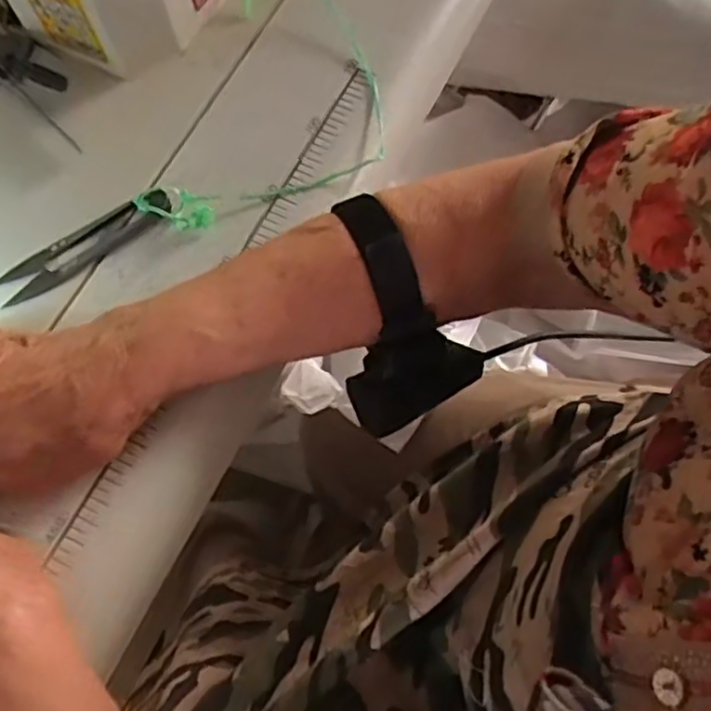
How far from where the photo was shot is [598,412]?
476 millimetres

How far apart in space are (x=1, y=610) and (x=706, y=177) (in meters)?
0.31

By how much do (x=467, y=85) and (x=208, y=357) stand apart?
505mm

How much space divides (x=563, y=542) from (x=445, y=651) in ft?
0.43

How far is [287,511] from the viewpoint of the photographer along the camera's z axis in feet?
3.15

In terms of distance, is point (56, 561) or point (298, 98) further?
point (298, 98)

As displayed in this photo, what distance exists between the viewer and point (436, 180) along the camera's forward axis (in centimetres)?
33.6

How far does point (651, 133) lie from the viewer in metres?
0.28

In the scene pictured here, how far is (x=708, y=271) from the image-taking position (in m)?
0.26

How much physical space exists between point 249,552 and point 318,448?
0.22 metres

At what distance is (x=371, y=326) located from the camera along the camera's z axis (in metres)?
0.33

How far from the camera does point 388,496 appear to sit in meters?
0.57

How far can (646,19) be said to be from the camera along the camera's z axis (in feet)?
1.98

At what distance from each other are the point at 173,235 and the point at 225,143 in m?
0.06

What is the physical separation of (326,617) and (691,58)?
56.0 centimetres

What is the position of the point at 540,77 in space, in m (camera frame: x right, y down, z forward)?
(0.178, -0.268, 0.655)

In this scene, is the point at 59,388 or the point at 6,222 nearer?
the point at 59,388

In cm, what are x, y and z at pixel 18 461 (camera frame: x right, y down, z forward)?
(-14.1, 4.4, 29.0)

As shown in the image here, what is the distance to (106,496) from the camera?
32.2cm

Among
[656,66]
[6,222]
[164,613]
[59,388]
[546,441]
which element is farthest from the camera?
[164,613]

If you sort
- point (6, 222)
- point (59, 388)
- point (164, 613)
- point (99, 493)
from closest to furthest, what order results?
point (59, 388) → point (99, 493) → point (6, 222) → point (164, 613)

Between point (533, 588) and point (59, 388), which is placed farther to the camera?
point (533, 588)

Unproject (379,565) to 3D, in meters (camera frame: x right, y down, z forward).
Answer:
(0.017, 0.152, 0.502)
